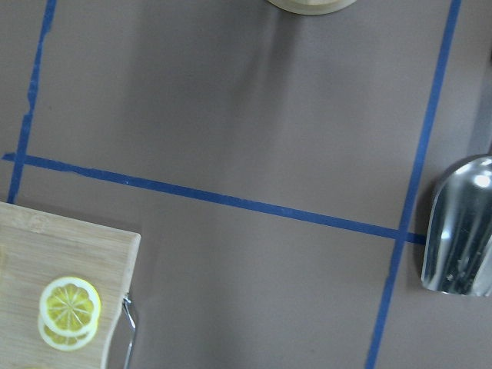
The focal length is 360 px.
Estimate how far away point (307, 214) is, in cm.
36.6
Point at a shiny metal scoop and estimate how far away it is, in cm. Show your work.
Pixel: (458, 246)
Edge pixels: (456, 167), (456, 294)
Span in pixels = 294 - 167 = 127 px
Real span: about 13.0 cm
Depth = focal length * real span / span in pixels = 360 * 13.0 / 127 = 36.9 cm
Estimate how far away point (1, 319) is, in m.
0.352
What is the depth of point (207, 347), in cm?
37.1
